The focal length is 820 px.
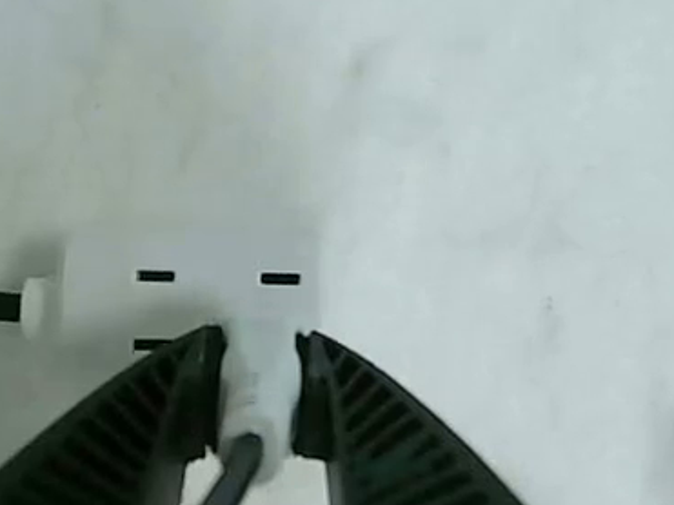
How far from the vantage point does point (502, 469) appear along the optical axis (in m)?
0.155

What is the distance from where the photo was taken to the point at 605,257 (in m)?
0.157

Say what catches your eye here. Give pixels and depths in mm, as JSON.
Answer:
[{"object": "white rectangular plastic outlet socket", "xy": [175, 284], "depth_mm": 139}, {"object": "small white plastic two-prong plug", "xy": [257, 411], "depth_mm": 121}, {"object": "white tabletop", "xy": [515, 40], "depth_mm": 157}]

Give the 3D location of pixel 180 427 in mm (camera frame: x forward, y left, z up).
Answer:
(114, 22, -25)

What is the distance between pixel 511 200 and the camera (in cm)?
15.6

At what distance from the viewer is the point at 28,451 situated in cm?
9.8

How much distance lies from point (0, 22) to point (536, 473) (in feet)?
0.429

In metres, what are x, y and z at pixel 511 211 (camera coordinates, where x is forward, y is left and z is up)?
(0.156, -0.033, 0.008)

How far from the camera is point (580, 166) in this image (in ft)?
0.517

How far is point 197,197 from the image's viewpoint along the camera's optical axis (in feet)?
0.500

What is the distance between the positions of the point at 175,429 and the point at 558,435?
7.8 cm

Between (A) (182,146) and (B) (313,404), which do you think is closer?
(B) (313,404)

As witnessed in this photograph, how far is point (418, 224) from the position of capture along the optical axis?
0.155 m

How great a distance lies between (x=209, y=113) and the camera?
153 millimetres

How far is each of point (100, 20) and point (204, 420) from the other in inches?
3.12

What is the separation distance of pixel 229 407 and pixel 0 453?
0.055m

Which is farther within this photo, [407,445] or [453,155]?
[453,155]
